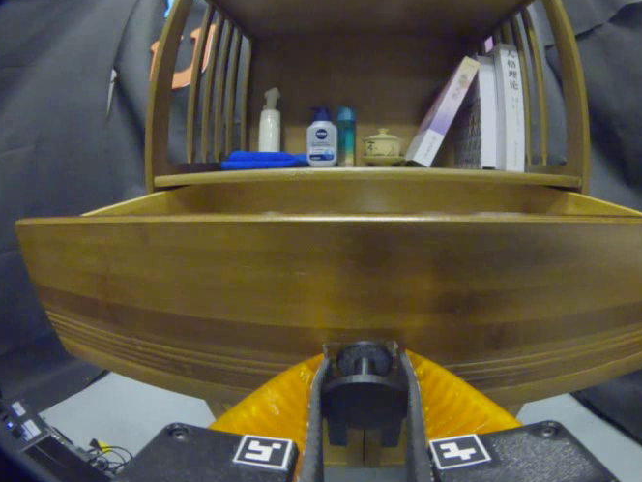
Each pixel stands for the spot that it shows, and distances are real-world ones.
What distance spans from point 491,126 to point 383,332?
0.471m

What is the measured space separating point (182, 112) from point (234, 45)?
1.714ft

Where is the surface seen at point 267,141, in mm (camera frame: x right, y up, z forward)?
(-113, 226, 593)

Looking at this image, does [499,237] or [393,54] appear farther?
[393,54]

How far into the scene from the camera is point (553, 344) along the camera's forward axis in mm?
129

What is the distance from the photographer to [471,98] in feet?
1.494

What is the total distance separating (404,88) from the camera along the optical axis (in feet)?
1.891

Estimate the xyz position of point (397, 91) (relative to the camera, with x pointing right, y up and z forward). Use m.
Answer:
(0.153, 0.368, 0.580)

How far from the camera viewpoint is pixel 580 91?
0.231 metres

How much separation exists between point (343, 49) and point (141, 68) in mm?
869

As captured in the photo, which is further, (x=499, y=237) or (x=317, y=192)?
(x=317, y=192)

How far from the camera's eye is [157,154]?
34.1 cm

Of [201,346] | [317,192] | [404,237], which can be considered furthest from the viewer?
[317,192]

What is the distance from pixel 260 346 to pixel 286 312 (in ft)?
0.099

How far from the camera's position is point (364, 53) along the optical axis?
563mm

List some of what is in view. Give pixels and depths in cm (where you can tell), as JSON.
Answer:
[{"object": "blue cloth", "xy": [262, 161], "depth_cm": 51.6}, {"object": "small lidded jar", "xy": [382, 145], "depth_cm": 54.6}, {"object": "white pump bottle", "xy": [269, 122], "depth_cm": 58.5}, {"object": "dark round knob", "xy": [364, 361]}, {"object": "dark box", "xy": [51, 451]}, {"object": "wooden drawer", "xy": [365, 286], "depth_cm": 13.2}]

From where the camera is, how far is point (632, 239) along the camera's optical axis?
10.4 centimetres

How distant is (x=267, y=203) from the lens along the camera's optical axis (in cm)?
34.9
